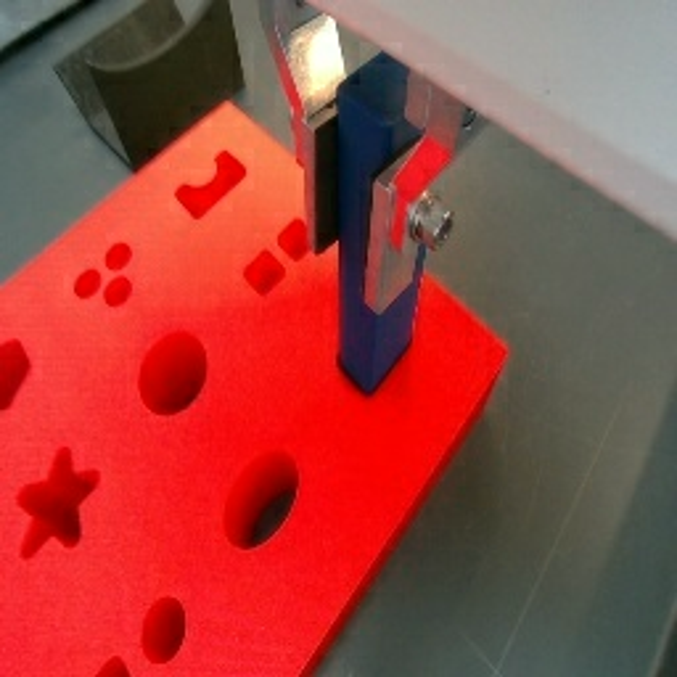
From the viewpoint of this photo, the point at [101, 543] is 178 mm away.
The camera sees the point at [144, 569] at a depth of 172 mm.
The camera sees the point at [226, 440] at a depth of 193 mm.
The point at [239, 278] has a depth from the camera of 229 mm.
